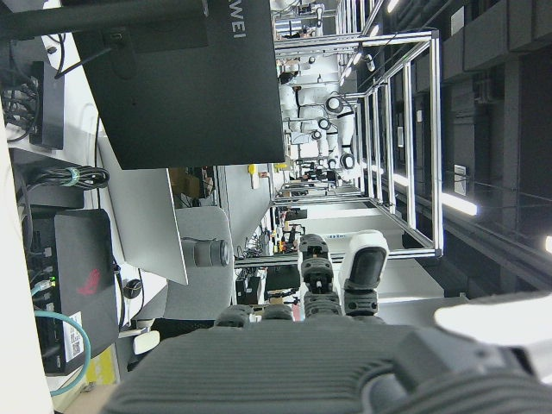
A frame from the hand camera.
How far does the dark monitor at pixel (x=207, y=78) lie from the point of view of this shot? (in millimetres) No need to be exact. Format: JSON
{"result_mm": 635}
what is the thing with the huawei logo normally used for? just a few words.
displaying a computer's screen
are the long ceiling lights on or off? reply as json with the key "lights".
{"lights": "on"}
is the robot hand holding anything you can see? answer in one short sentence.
no, nothing can be seen in the robot hand.
